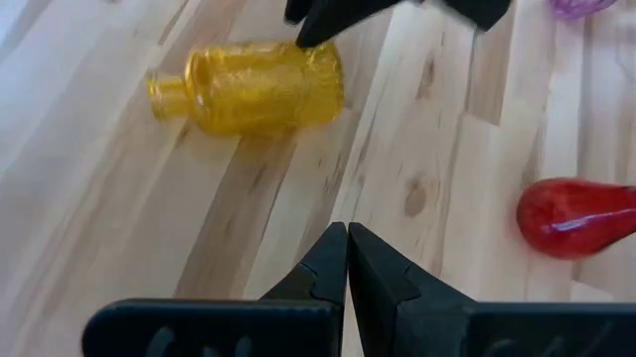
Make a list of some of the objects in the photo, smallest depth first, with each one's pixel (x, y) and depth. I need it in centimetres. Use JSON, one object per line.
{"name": "yellow glass bottle", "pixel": [243, 88], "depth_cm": 20.9}
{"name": "red glass vase", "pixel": [562, 218], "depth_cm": 24.5}

